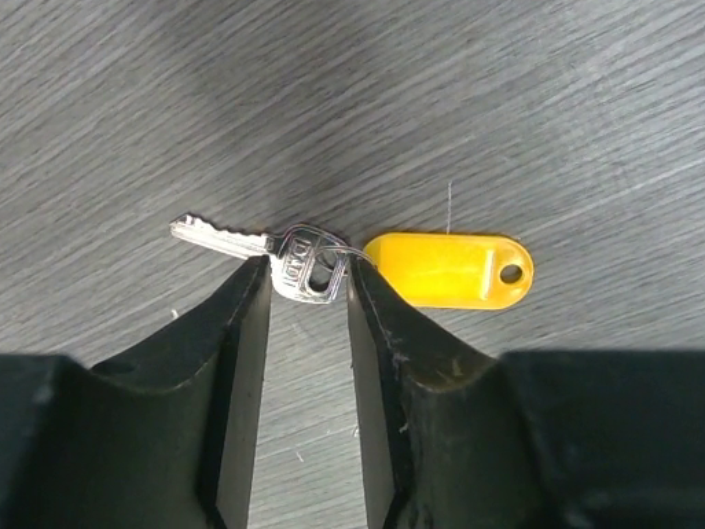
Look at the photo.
Input: If the image is rotated 180 degrees, which side of the yellow-tagged key at (450,271) does the silver key at (309,257) end up on: left or right?
Output: right
Input: For someone standing opposite the camera and facing it, is the silver key at (309,257) to their left or right of the yellow-tagged key at (450,271)?
Output: right
